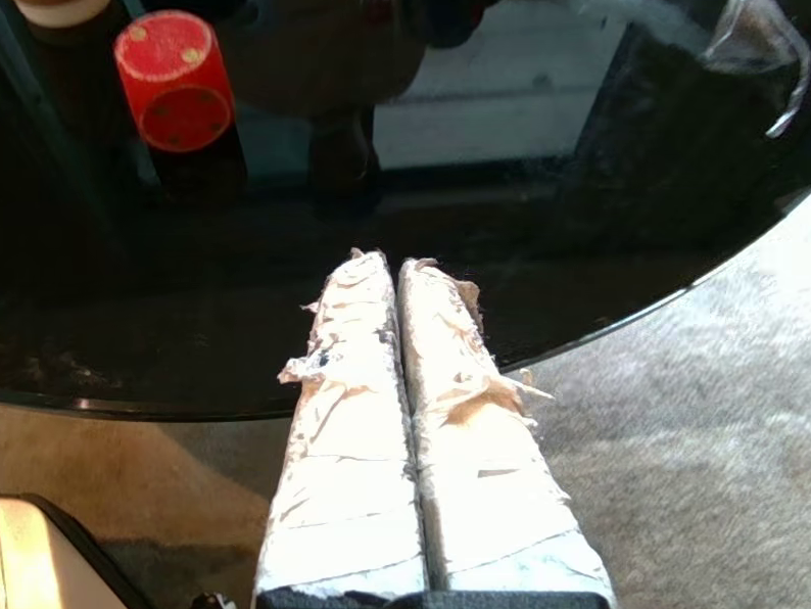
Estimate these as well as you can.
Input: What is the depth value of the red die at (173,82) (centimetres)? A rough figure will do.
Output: 29 centimetres
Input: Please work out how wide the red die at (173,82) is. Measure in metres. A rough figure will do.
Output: 0.05 metres
